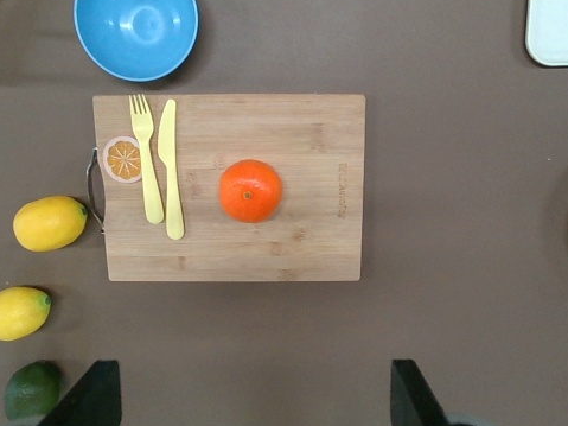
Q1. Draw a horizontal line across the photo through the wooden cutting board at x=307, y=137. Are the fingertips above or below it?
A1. below

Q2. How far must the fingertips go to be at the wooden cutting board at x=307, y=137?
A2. 420 mm

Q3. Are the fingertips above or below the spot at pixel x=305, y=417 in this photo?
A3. above

